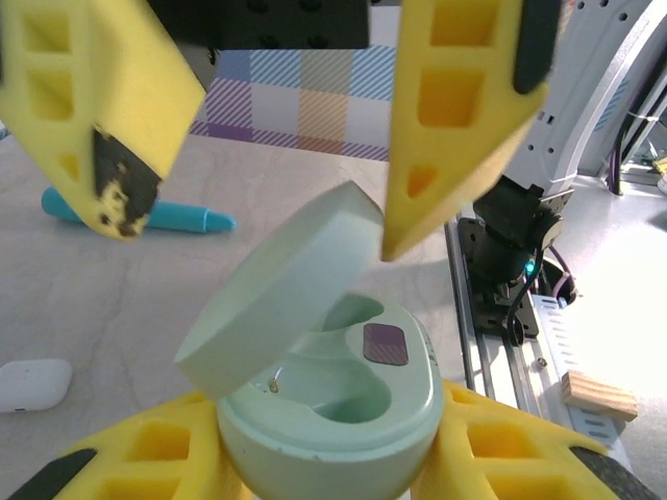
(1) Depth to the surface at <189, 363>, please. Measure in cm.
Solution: 6 centimeters
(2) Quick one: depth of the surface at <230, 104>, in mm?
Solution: 754 millimeters
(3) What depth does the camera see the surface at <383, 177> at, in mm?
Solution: 667 millimeters
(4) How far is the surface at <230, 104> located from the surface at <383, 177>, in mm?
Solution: 320 millimeters
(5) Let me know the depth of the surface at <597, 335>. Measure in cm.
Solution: 47 centimeters
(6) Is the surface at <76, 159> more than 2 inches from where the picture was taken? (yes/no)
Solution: Yes
